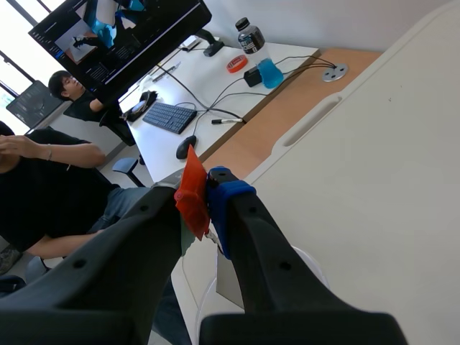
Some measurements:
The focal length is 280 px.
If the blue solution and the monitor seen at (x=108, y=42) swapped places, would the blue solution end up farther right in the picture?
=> no
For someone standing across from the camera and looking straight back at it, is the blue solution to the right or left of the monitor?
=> left
